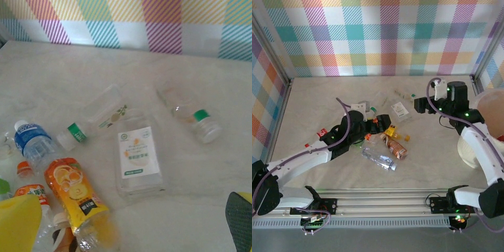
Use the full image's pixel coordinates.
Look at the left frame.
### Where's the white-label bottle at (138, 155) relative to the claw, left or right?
right

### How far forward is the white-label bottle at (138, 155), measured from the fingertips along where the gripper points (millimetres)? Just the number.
219

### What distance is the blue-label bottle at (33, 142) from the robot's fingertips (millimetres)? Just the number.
357

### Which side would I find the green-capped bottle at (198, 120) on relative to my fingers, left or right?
right

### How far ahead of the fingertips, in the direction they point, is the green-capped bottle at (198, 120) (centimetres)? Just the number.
25.8

